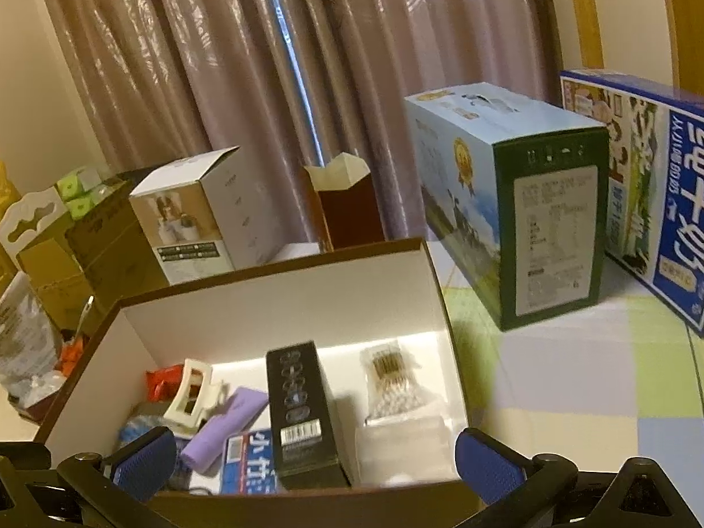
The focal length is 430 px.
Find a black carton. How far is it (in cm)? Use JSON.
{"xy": [303, 416], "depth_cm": 30.5}
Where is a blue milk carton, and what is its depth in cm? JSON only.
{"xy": [675, 217], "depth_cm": 31.3}
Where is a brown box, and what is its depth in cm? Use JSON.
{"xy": [102, 256], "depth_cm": 115.3}
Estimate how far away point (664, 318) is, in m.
0.36
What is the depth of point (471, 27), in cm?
97.9
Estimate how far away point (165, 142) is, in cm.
161.6
